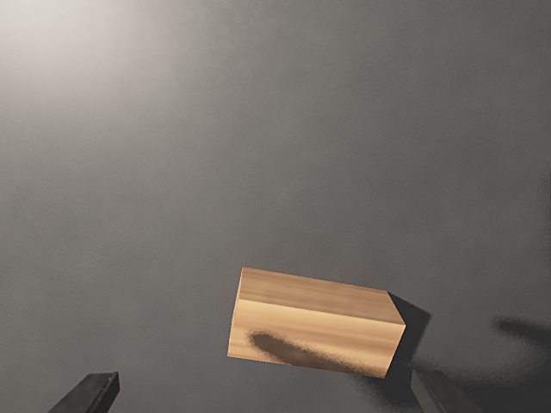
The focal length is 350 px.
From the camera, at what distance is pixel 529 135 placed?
0.14 m

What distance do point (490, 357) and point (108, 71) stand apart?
0.740ft

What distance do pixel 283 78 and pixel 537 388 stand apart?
21.5 centimetres

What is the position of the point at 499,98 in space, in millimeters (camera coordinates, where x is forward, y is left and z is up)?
(139, -89, 43)

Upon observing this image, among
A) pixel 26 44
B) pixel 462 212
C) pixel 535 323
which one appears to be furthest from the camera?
pixel 535 323

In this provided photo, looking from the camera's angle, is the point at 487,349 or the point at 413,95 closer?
the point at 413,95

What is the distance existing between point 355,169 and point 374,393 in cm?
12.8

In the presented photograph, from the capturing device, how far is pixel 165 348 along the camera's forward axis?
17.7 cm

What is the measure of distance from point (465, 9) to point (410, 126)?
4.4cm

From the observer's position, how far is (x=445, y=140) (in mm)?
144

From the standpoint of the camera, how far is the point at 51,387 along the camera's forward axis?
184 millimetres

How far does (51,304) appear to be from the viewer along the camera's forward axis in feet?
0.55

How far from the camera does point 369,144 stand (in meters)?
0.14

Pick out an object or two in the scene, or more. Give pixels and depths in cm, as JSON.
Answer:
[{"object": "block", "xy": [314, 323], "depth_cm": 14.4}]

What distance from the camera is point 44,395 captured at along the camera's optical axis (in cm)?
18.6

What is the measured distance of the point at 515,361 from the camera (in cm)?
18.7

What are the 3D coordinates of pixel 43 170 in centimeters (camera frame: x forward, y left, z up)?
(14.4, 9.5, 1.5)
